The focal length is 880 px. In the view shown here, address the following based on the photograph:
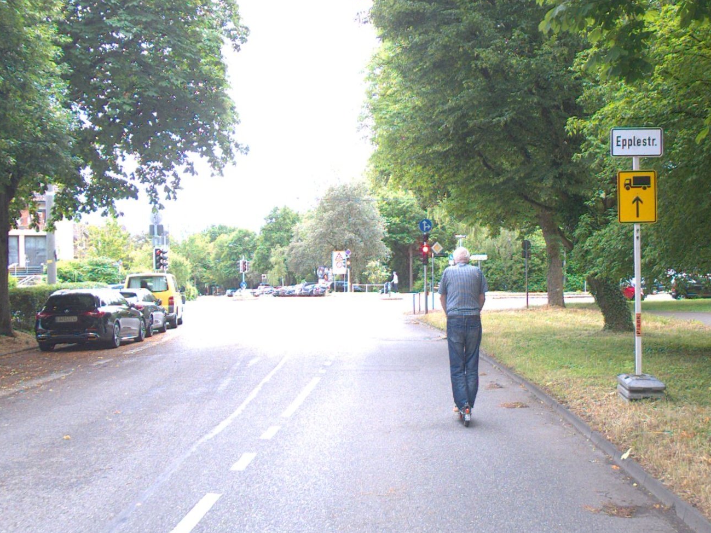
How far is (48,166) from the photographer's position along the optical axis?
1593cm

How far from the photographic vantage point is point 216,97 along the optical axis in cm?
2164

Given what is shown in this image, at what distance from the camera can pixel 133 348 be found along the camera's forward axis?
22.5 meters

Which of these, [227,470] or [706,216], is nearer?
[227,470]

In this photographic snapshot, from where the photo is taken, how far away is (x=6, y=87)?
12985 mm

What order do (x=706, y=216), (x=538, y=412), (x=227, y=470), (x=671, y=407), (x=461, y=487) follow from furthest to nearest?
(x=706, y=216) > (x=538, y=412) > (x=671, y=407) > (x=227, y=470) > (x=461, y=487)

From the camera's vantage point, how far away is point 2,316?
75.9 ft

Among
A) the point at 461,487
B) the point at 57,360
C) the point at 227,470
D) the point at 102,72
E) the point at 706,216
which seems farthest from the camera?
the point at 102,72

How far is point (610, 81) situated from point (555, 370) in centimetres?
552

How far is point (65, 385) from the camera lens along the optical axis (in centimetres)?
1403

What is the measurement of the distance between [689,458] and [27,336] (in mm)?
20331

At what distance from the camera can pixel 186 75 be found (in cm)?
1958

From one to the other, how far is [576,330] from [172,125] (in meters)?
11.8

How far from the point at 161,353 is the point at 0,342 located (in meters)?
4.66

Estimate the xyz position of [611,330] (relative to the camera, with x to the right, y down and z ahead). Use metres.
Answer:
(5.78, 1.38, 19.62)

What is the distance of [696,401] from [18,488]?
6.74 meters

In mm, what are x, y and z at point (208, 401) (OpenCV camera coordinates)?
(-1912, 1677, 11672)

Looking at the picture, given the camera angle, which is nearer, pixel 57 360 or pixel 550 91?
pixel 550 91

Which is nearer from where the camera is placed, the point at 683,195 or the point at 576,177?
the point at 683,195

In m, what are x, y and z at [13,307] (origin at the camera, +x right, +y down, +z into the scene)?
(-9.39, 1.10, 25.16)

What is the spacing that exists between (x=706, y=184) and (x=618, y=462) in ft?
17.6

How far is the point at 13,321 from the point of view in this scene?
23410 millimetres

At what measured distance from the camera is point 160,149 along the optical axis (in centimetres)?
1982
